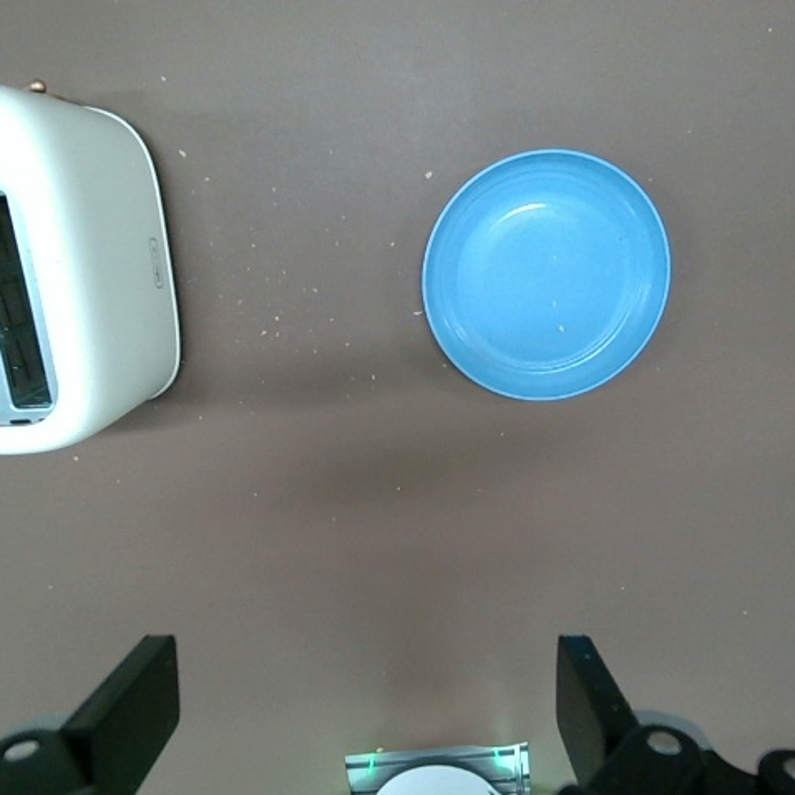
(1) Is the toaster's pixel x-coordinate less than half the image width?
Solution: Yes
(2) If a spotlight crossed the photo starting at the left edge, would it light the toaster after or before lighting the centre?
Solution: Before
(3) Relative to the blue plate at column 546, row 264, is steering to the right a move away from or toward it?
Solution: Toward
